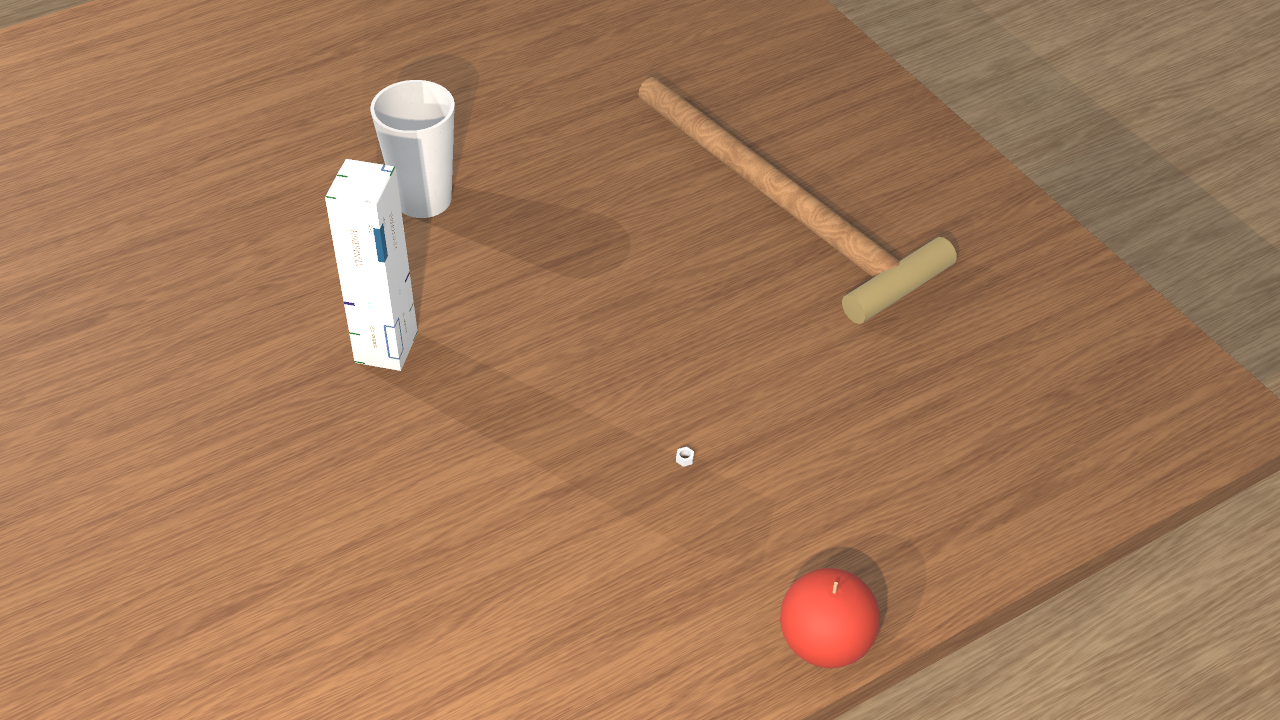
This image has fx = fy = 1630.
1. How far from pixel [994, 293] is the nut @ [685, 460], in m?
About 0.3 m.
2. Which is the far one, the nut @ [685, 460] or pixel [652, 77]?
Pixel [652, 77].
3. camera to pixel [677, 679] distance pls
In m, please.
About 1.1 m.
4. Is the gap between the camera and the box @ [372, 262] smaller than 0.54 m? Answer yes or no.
No.
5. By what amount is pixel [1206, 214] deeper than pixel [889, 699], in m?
About 0.5 m.
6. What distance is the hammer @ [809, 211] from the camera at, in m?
About 1.4 m.
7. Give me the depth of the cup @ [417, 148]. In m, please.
About 1.4 m.
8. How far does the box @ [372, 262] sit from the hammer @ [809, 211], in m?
About 0.4 m.
